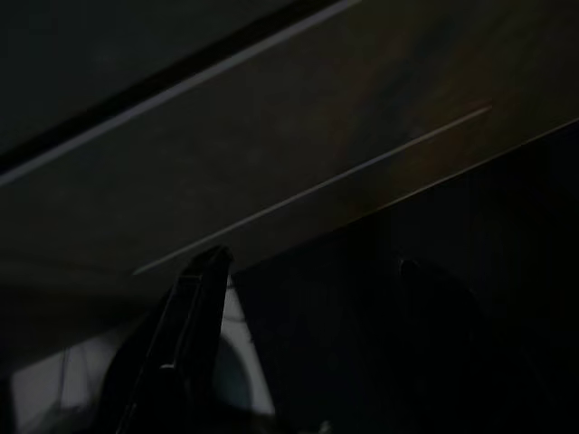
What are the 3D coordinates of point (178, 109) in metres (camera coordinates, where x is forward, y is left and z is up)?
(0.228, 0.071, 0.066)

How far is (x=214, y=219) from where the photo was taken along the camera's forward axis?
42.0cm

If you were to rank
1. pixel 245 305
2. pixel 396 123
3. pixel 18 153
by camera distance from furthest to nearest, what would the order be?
pixel 245 305 > pixel 396 123 > pixel 18 153

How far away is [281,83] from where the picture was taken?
249 millimetres

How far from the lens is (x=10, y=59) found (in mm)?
156

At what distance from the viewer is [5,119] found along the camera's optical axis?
0.18 meters

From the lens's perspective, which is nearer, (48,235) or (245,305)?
(48,235)

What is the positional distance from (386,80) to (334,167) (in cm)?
13.8

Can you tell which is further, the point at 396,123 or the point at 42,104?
the point at 396,123

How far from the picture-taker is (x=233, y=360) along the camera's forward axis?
73.8 centimetres

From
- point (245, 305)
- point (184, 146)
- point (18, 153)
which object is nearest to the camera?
point (18, 153)

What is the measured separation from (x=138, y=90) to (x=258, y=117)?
9.3 centimetres

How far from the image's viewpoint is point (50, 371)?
0.82 m

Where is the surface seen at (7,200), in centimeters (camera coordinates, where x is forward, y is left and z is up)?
(23.8, 18.7, 1.0)

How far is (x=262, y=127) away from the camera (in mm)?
287

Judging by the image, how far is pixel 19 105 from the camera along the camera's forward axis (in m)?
0.18

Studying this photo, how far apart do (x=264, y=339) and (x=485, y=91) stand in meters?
0.58

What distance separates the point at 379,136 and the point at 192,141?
0.21 metres

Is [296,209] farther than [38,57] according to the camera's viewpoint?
Yes

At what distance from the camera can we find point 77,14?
150 mm

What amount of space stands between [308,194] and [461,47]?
0.24 m

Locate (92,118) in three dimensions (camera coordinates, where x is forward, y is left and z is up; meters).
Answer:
(0.205, 0.113, 0.054)

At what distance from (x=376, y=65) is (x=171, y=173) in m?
0.18
